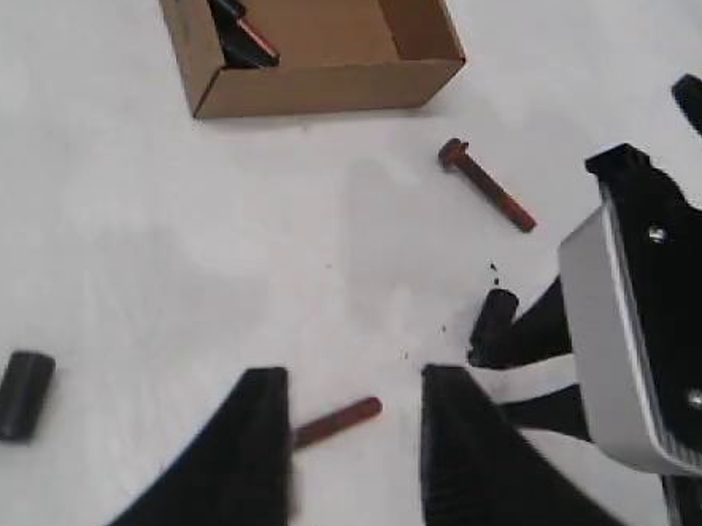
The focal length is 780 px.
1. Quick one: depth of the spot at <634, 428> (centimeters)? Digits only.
20.3
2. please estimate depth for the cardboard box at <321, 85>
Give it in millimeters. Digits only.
407
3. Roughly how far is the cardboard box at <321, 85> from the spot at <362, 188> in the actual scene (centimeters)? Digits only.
6.3
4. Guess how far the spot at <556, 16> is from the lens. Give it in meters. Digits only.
0.567
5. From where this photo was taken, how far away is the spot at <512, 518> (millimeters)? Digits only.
78
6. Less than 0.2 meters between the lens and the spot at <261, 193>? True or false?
False
